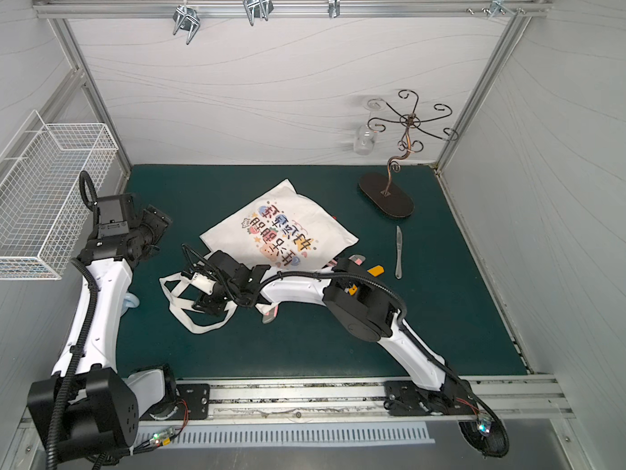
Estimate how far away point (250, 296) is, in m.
0.70
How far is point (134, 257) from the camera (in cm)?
57.3
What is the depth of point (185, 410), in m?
0.73
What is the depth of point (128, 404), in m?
0.43
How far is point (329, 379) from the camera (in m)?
0.79
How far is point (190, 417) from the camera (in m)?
0.72
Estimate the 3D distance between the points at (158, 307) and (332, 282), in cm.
52.8
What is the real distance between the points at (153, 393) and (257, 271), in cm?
29.8
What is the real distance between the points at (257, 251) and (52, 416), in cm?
68.2
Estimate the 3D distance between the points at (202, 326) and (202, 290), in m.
0.10
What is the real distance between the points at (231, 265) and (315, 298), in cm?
24.2
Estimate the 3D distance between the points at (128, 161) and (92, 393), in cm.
98.5
